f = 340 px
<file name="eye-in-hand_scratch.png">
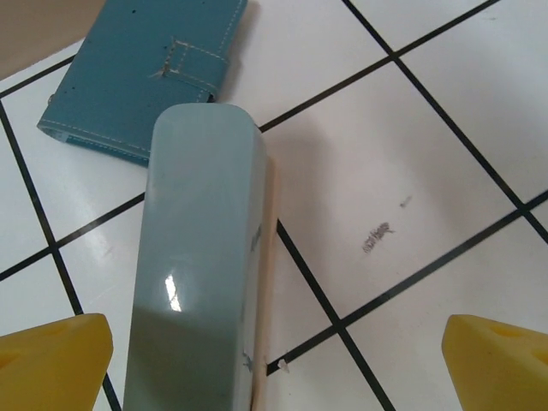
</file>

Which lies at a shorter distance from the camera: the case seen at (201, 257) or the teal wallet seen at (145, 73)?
the case
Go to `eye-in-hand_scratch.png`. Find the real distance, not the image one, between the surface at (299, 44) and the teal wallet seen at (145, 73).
3.3 inches
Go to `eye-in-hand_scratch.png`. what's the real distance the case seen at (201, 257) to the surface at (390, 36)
6.3 inches
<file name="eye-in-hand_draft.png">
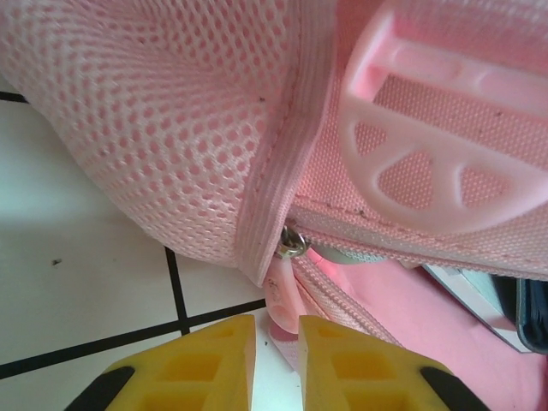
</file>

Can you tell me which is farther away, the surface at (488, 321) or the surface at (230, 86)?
the surface at (488, 321)
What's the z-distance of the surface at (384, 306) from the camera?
6.8 inches
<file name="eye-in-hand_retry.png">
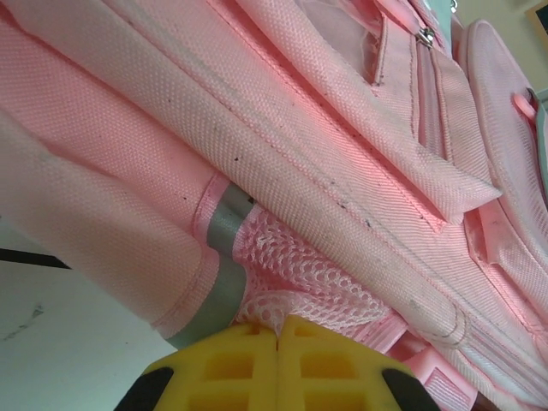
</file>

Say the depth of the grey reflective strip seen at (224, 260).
3.3 inches
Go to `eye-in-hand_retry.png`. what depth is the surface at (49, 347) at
4.6 inches
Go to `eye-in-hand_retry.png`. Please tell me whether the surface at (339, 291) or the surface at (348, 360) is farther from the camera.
the surface at (339, 291)
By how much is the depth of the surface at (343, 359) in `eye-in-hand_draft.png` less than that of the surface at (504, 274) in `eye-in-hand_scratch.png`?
3.0 inches
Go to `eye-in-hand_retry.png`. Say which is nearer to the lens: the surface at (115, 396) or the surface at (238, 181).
the surface at (238, 181)
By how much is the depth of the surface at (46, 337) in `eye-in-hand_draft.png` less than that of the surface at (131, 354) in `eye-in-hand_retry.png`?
0.9 inches
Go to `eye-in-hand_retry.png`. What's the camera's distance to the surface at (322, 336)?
3.0 inches
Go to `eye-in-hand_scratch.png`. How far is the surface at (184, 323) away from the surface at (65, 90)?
5.5 inches
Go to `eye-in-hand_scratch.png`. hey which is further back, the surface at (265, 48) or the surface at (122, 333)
the surface at (265, 48)
